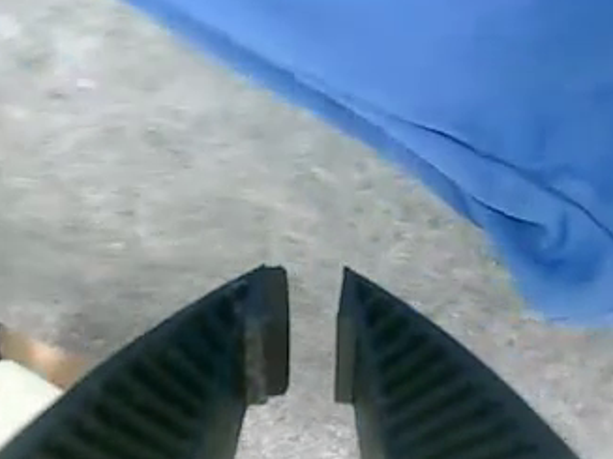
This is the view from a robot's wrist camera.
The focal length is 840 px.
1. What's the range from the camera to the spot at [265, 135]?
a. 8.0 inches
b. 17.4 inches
a.
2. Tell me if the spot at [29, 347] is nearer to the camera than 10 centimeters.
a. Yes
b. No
b.
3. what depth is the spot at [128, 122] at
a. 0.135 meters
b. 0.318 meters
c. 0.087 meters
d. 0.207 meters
d.
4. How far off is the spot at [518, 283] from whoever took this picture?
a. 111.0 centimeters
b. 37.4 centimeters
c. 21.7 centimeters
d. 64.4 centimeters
c.
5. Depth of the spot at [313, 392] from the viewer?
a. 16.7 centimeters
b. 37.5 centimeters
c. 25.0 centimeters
c.
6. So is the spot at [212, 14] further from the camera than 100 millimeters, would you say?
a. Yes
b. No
a.
